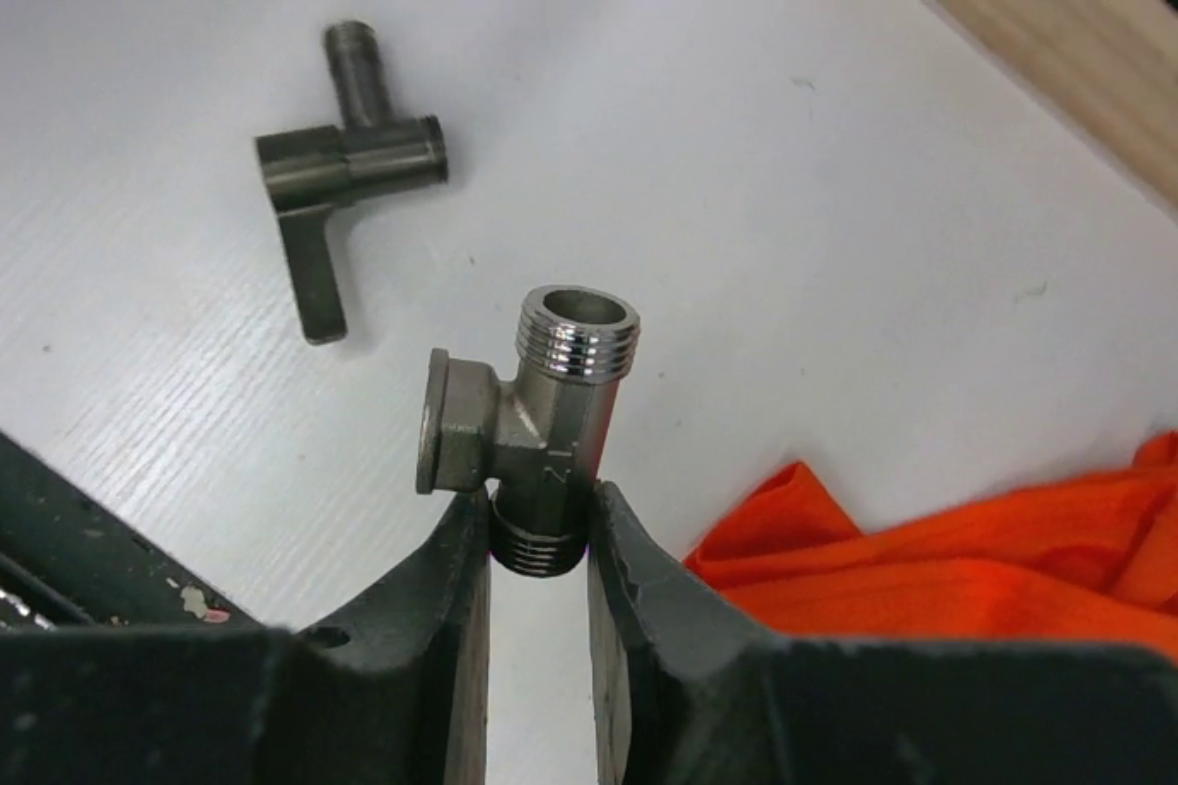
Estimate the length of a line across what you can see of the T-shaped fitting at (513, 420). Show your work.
Actual size ≈ 3.1 cm
Opposite edges: (425, 398), (603, 443)
Size in the image = √((603 - 425)² + (443 - 398)²) = 184 px
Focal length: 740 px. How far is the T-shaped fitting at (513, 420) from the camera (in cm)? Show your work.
Distance from the camera = focal length · actual size / size in the image = 740 · 3.1 / 184 = 12.5 cm
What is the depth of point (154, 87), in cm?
27.2
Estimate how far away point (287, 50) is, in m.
0.278
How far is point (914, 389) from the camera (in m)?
0.314
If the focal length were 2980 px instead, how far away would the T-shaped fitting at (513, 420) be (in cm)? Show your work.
Distance from the camera = focal length · actual size / size in the image = 2980 · 3.1 / 184 = 50.2 cm
